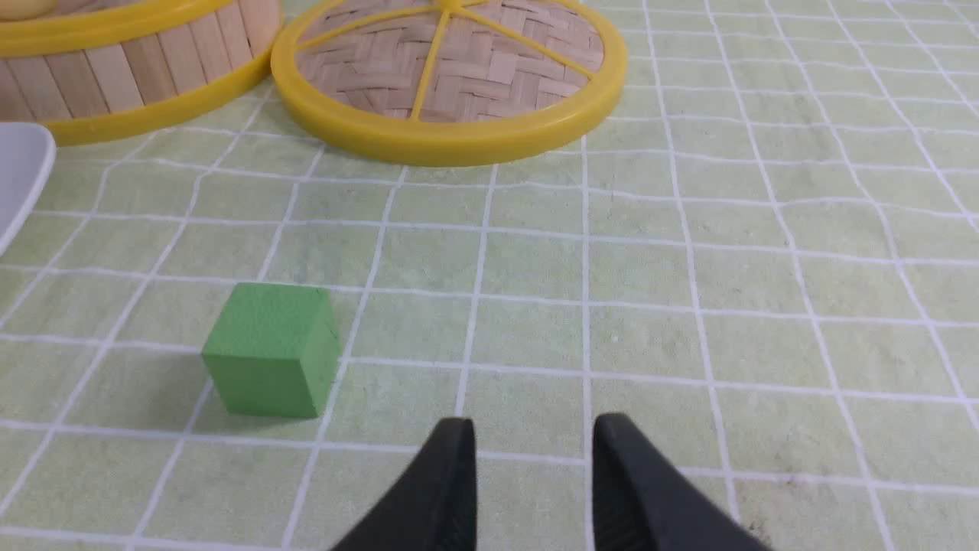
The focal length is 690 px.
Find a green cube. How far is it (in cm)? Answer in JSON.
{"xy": [271, 349], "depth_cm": 23.4}
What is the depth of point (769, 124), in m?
0.409
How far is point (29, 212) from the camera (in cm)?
30.8
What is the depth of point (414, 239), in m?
0.328
